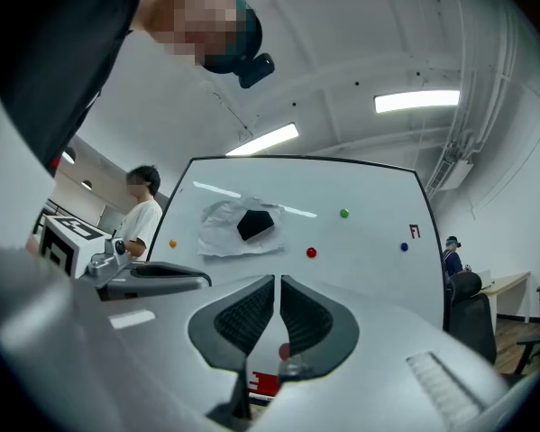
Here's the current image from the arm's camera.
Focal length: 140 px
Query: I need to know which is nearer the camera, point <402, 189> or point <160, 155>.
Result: point <402, 189>
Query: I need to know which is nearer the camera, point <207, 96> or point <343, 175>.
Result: point <343, 175>
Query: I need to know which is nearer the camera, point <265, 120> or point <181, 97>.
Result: point <181, 97>
